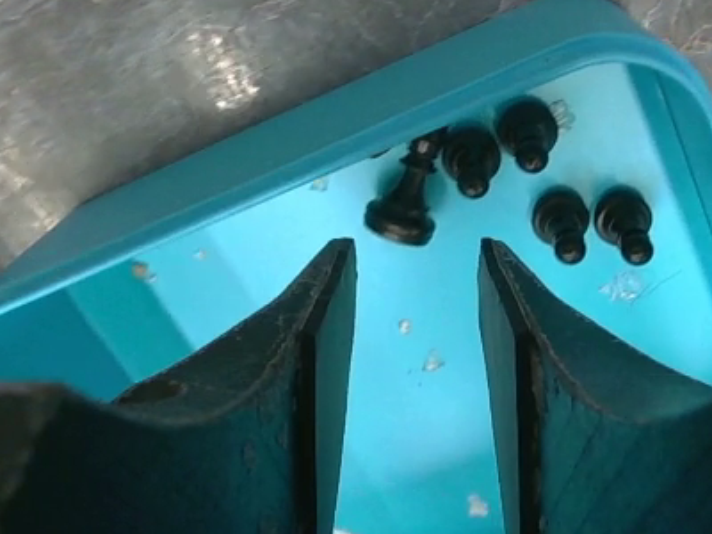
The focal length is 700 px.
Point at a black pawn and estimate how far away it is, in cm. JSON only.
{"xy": [623, 218], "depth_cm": 18.4}
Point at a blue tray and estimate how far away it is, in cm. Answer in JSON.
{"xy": [136, 312], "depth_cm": 21.3}
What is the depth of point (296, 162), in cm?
13.8
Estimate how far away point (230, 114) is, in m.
0.190
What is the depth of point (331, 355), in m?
0.117
